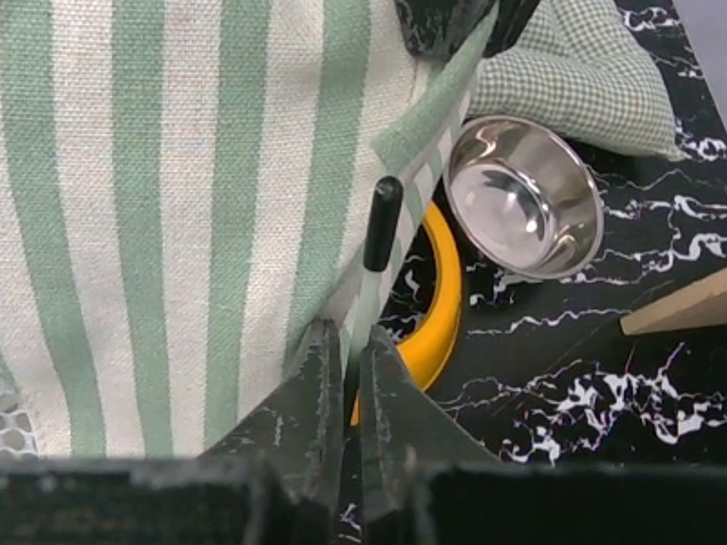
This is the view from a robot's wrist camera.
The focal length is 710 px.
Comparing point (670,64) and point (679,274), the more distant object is point (670,64).
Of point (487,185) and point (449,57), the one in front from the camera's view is point (449,57).
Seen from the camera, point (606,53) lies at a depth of 611 mm.
